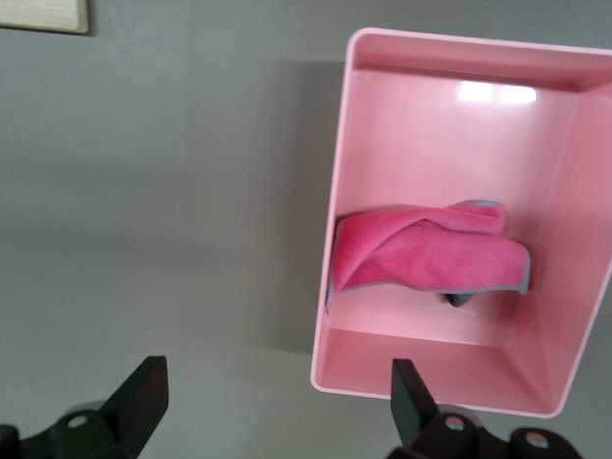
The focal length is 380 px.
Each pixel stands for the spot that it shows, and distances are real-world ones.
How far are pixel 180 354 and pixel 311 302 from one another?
18.5 centimetres

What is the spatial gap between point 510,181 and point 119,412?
40.5 centimetres

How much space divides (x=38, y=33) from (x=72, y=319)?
1.077 feet

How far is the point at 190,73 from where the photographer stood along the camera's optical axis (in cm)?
38.7

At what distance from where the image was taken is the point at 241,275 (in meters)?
0.448

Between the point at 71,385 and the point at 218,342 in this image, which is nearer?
the point at 218,342

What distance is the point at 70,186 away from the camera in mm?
430

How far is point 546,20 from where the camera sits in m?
0.350

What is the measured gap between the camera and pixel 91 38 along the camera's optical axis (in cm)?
38.3

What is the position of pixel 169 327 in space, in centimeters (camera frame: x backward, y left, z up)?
(-47.5, 17.0, -12.2)

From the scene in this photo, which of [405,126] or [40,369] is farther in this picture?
[40,369]

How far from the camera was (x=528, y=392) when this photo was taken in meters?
0.387

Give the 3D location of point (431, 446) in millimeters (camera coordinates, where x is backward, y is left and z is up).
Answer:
(-95, -31, -54)

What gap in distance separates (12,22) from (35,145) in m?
0.120

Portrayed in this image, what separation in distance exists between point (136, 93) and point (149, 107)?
19mm

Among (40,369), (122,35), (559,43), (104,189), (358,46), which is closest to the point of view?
(358,46)

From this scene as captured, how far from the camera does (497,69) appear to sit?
13.48 inches

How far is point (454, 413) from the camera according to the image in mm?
111

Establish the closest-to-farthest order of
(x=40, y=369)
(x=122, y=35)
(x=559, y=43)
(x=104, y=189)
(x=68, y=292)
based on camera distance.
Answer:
(x=559, y=43)
(x=122, y=35)
(x=104, y=189)
(x=68, y=292)
(x=40, y=369)

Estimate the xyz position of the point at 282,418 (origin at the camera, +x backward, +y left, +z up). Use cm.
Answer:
(-50.4, 3.1, -25.0)

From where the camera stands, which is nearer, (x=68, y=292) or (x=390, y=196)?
(x=390, y=196)

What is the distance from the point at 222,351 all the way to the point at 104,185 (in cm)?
24.3

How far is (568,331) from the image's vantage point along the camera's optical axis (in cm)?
35.7
